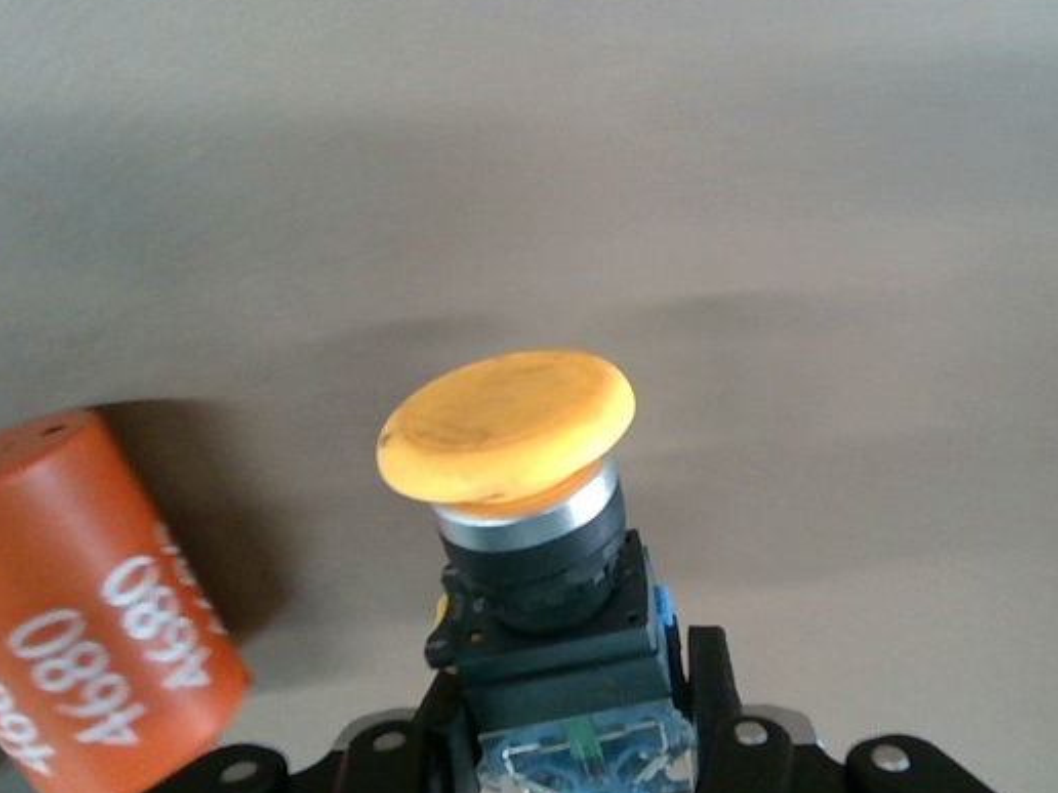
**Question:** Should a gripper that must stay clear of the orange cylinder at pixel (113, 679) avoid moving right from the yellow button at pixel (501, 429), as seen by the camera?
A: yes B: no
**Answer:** B

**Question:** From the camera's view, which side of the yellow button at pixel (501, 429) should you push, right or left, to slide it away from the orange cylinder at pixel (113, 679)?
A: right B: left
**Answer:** B

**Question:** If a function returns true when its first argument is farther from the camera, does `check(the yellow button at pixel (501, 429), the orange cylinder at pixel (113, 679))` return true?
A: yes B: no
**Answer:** B

